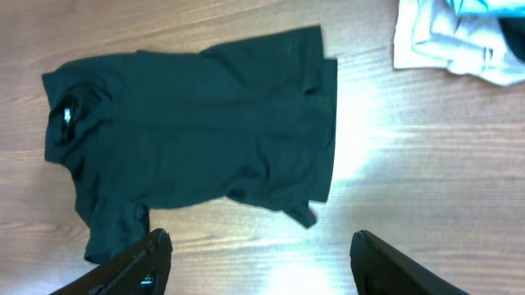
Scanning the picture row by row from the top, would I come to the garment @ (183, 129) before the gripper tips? Yes.
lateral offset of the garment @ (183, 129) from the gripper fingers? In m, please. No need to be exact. For the garment @ (183, 129): 0.14 meters left.
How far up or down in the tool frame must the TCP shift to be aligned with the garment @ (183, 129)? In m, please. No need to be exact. Move 0.10 meters down.
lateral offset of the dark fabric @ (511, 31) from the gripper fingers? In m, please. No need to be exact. For the dark fabric @ (511, 31): 0.26 meters right.
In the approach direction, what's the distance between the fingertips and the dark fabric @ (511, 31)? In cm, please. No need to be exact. Still 23 centimeters.
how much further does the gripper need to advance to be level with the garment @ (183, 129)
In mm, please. Around 368 millimeters forward.
